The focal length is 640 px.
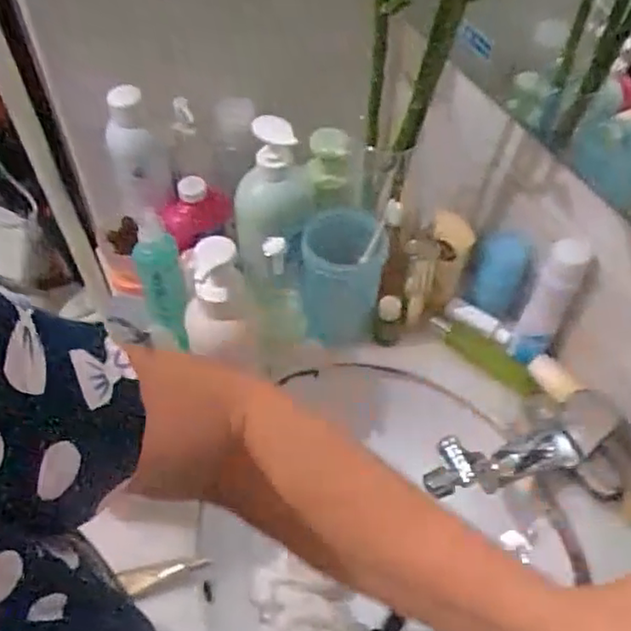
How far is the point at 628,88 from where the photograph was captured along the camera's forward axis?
911 millimetres

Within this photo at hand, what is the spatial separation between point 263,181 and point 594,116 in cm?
42.0

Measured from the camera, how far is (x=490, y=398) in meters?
0.714

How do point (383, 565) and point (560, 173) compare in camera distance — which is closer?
point (383, 565)

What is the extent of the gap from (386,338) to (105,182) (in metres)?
0.363

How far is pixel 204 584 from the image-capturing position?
1.992ft

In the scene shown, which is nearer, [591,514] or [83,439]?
[83,439]

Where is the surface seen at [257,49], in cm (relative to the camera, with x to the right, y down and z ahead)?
(-7.2, -32.7, 79.3)

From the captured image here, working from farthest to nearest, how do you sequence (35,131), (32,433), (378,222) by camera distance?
(35,131), (378,222), (32,433)

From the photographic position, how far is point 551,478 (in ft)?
2.102

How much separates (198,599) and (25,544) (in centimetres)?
38.2

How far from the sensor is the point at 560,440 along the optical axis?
616mm

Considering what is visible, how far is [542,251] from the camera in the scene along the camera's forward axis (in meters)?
0.646

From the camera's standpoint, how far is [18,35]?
0.808 metres

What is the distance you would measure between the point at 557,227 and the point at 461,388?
207mm

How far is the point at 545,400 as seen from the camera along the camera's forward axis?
694mm

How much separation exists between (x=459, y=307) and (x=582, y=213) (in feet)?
0.611

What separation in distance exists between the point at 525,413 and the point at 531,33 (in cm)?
47.6

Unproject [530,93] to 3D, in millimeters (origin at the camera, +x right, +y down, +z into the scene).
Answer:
(262, -272, 787)

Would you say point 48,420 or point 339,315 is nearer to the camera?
point 48,420

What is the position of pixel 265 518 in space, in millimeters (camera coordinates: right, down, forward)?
(-28, 112, 357)

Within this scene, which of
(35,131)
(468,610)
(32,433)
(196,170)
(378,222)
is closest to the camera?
(32,433)

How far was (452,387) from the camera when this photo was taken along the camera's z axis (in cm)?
72.7
